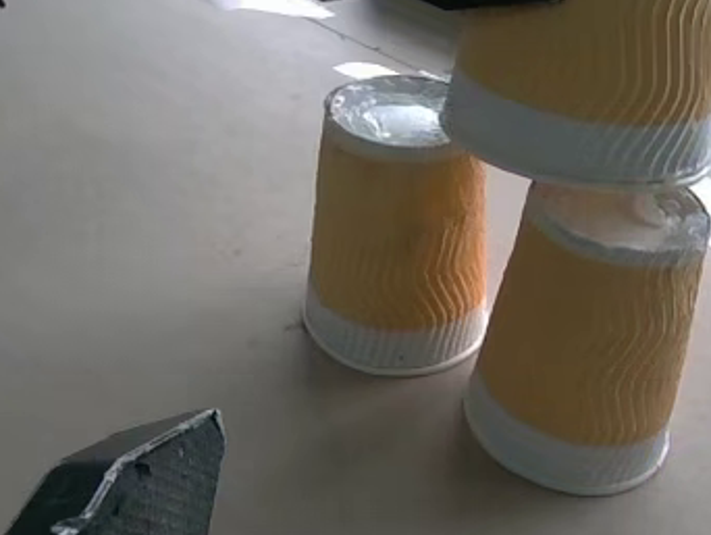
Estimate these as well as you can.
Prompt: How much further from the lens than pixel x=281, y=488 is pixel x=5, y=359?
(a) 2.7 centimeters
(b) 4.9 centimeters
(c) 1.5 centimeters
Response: (b)

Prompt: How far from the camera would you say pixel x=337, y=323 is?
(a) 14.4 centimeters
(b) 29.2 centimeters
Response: (b)

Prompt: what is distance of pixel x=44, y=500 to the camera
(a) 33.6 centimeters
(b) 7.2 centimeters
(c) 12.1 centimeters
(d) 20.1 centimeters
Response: (b)

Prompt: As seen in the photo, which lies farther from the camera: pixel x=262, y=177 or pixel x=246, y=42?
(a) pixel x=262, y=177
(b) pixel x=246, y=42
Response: (b)

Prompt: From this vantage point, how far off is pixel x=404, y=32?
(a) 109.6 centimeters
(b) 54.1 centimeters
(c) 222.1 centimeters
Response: (b)

